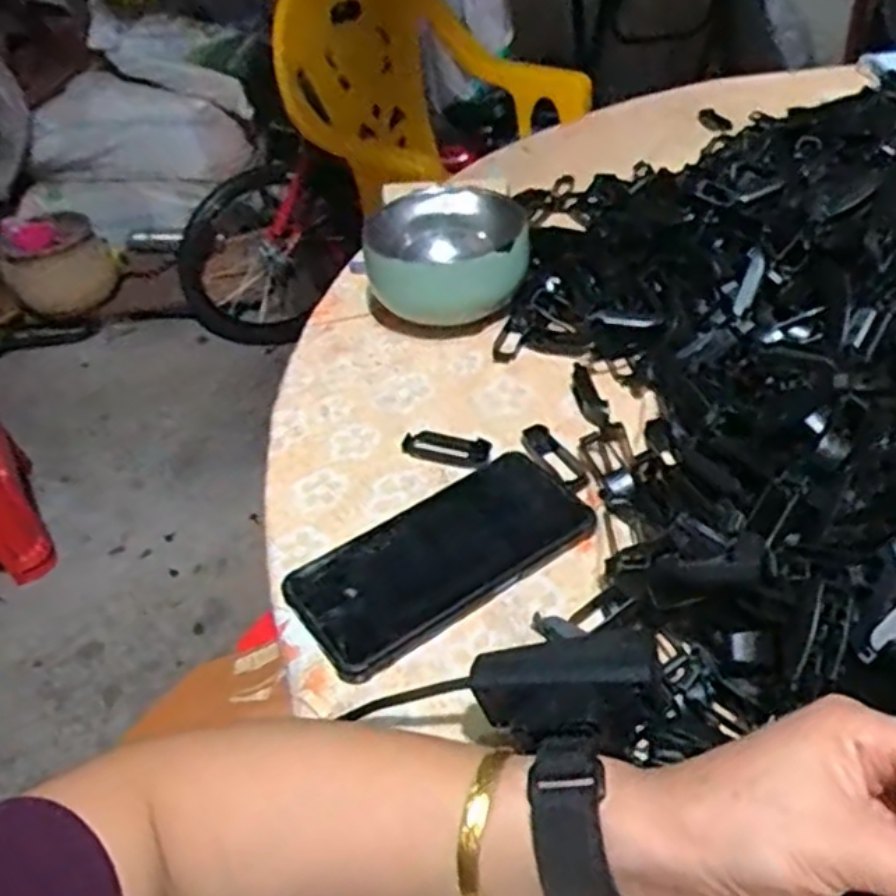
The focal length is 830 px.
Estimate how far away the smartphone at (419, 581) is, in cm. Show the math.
Edge pixels: (311, 637), (556, 477)
Physical size parallel to the image plane ~ 16.0 cm
Apparent size = sqrt((556 - 311)**2 + (637 - 477)**2) = 293 px
Depth = focal length * physical size / apparent size = 830 * 16.0 / 293 = 45.3 cm
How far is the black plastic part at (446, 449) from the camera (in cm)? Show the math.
Edge pixels: (401, 443), (490, 456)
Physical size parallel to the image plane ~ 5.7 cm
Apparent size = sqrt((490 - 401)**2 + (456 - 443)**2) = 90 px
Depth = focal length * physical size / apparent size = 830 * 5.7 / 90 = 52.6 cm
